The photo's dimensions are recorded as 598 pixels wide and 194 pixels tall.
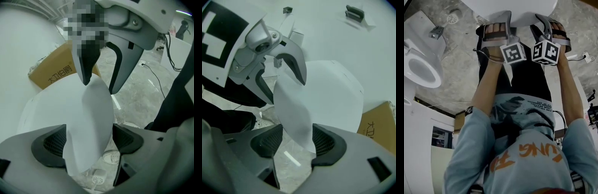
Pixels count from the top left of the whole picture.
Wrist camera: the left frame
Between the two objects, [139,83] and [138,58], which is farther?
[139,83]

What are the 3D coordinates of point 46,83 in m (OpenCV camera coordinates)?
(-0.640, -0.177, 0.552)

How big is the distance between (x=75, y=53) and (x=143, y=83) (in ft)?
2.760

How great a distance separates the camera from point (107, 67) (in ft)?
3.321

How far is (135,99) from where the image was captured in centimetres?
57.0

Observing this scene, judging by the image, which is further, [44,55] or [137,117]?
[44,55]

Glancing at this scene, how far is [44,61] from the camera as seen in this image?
1.226ft

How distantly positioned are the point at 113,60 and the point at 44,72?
50.47 inches

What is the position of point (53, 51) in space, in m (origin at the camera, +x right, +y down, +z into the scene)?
(-0.380, -0.414, 0.346)

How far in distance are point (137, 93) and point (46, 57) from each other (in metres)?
1.034

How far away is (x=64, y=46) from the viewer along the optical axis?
34.4 cm

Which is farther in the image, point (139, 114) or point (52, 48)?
point (52, 48)

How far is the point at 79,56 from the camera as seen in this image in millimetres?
85

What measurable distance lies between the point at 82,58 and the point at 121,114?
58.0 centimetres

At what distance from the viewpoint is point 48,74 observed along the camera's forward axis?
48.5 centimetres

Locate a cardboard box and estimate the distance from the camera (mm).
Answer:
(58, 72), 501 mm

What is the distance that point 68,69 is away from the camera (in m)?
0.519

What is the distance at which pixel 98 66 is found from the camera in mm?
1105
